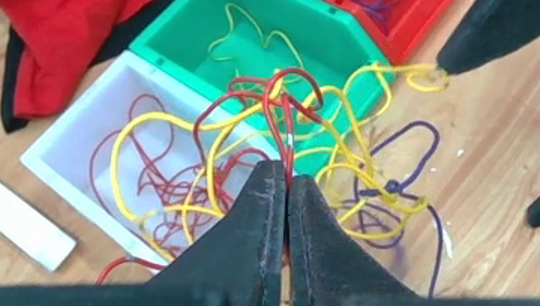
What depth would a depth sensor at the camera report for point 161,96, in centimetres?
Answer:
53.0 cm
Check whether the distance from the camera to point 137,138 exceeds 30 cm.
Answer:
yes
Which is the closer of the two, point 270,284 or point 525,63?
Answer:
point 270,284
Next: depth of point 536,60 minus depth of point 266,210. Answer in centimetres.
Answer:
42.7 cm
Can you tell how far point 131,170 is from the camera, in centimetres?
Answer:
56.2 cm
